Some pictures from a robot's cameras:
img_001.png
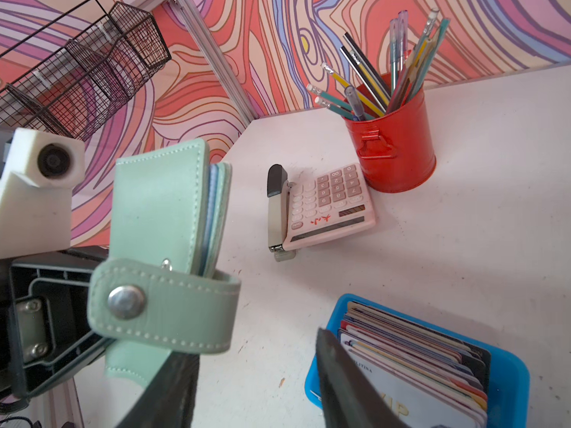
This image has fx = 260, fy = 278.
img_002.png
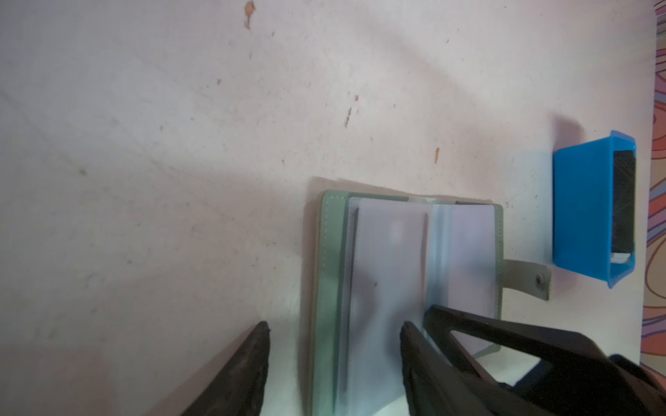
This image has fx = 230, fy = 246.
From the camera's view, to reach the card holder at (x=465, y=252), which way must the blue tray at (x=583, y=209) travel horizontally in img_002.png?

Left.

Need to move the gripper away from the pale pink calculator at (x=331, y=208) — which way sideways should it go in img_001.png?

Left.

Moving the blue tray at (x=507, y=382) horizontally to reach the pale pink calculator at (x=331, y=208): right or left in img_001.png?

Left.

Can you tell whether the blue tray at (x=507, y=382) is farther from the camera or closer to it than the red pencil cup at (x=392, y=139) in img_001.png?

Closer.

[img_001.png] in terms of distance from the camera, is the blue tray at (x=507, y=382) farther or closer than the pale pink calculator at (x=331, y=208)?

Closer.

